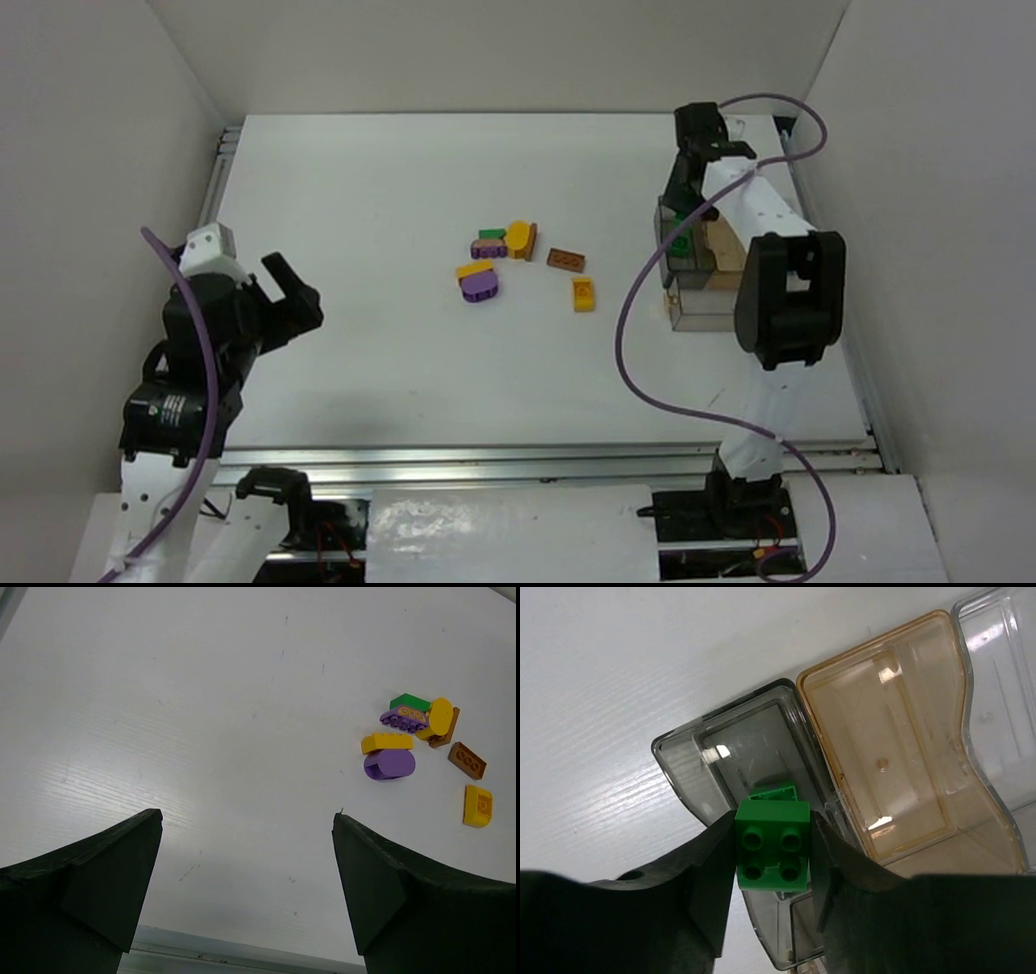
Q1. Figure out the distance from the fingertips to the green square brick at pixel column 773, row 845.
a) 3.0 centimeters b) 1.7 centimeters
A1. b

